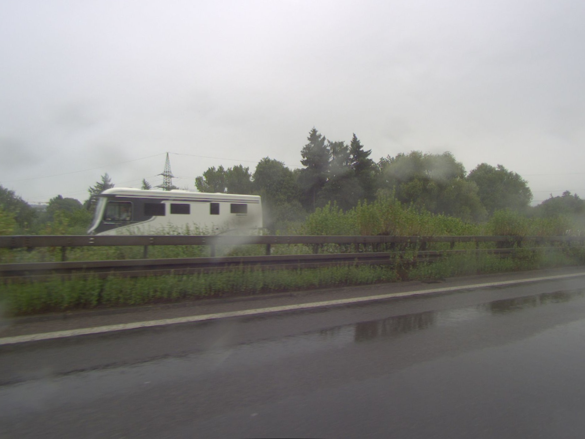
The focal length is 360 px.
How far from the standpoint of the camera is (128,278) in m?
6.24

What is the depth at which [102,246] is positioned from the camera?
7511mm

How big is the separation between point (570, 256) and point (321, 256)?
12161 mm

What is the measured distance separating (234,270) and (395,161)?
6208 cm

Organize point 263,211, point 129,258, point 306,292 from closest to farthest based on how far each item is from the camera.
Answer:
point 129,258
point 306,292
point 263,211

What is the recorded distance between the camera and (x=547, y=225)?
14.9 meters

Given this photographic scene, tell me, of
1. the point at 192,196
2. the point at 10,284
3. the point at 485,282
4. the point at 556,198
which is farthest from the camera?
the point at 556,198

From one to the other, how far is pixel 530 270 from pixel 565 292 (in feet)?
16.4

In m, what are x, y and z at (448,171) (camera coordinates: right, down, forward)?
(24.78, -7.31, 57.72)

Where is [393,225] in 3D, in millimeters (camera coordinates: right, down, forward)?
(2674, 146, 9600)

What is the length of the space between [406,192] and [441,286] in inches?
1990

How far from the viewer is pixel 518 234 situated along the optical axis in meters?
13.1

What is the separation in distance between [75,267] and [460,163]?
203 feet

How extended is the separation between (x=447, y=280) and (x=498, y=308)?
457 cm

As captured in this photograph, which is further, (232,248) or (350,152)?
(350,152)

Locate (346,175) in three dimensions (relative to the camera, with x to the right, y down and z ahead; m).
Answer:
(8.63, -6.79, 58.10)

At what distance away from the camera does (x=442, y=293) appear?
10.3 m

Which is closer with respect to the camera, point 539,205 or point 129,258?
point 129,258

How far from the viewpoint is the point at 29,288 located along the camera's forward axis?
5392mm

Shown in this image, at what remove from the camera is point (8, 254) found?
6163mm

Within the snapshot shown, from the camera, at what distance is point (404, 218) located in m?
10.8

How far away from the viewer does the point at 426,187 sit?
2234 inches

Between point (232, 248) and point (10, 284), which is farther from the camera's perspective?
point (232, 248)
